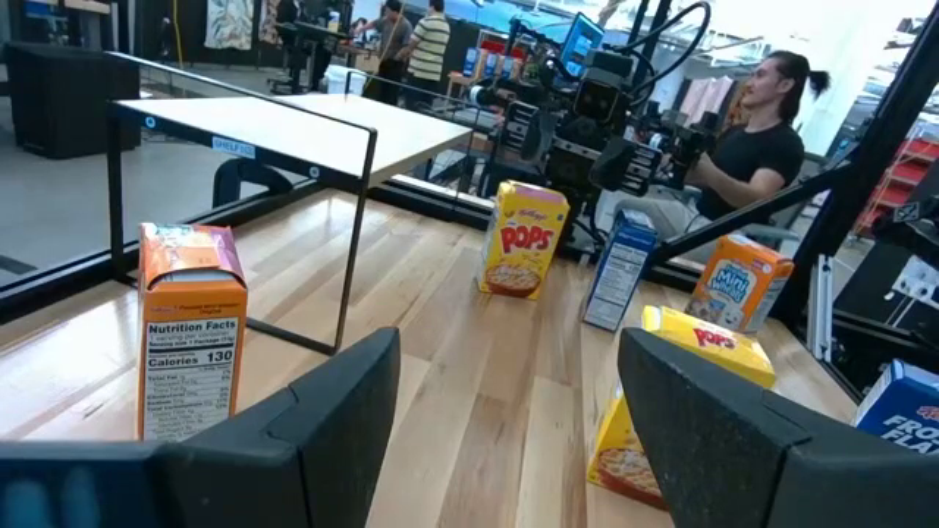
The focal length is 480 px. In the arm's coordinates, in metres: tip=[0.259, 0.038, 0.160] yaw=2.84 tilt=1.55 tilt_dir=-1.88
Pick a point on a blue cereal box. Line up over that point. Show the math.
Blue cereal box: at (631, 242)
Where the gripper would land: below the picture
Error right in the picture ≈ 0.175 m
Error up in the picture ≈ 0.377 m
Picture right, in the arm's axes = (cos(yaw), sin(yaw)) = (cos(2.84), sin(2.84)) = (-0.955, 0.297)
Picture up, in the arm's axes = (-sin(yaw), cos(yaw)) = (-0.297, -0.955)
Move = error right × picture right + error up × picture up = 0.175 × (-0.955, 0.297) + 0.377 × (-0.297, -0.955) = (-0.279, -0.308) m
Target = tip + move = (0.259, 0.038) + (-0.279, -0.308) = (-0.020, -0.270) m
Length of the move = √((-0.279)² + (-0.308)²) = 0.416 m
Lined up before the move (within 0.02 m)? 0.416 ≥ 0.02, so no
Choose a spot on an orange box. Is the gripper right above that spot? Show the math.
Orange box: at (194, 291)
Where the gripper would land: below the picture
Error right in the picture ≈ -0.119 m
Error up in the picture ≈ 0.087 m
Picture right, in the arm's axes = (cos(yaw), sin(yaw)) = (cos(2.84), sin(2.84)) = (-0.955, 0.297)
Picture up, in the arm's axes = (-sin(yaw), cos(yaw)) = (-0.297, -0.955)
Move = error right × picture right + error up × picture up = -0.119 × (-0.955, 0.297) + 0.087 × (-0.297, -0.955) = (0.088, -0.118) m
Target = tip + move = (0.259, 0.038) + (0.088, -0.118) = (0.347, -0.080) m
Length of the move = √(0.088² + (-0.118)²) = 0.147 m
Lined up (within 0.02 m)? 0.147 ≥ 0.02, so no
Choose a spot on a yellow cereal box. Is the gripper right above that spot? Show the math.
Yellow cereal box: at (525, 220)
Where the gripper would land: below the picture
Error right in the picture ≈ 0.066 m
Error up in the picture ≈ 0.409 m
Picture right, in the arm's axes = (cos(yaw), sin(yaw)) = (cos(2.84), sin(2.84)) = (-0.955, 0.297)
Picture up, in the arm's axes = (-sin(yaw), cos(yaw)) = (-0.297, -0.955)
Move = error right × picture right + error up × picture up = 0.066 × (-0.955, 0.297) + 0.409 × (-0.297, -0.955) = (-0.185, -0.371) m
Target = tip + move = (0.259, 0.038) + (-0.185, -0.371) = (0.074, -0.333) m
Length of the move = √((-0.185)² + (-0.371)²) = 0.415 m
Lined up (within 0.02 m)? 0.415 ≥ 0.02, so no
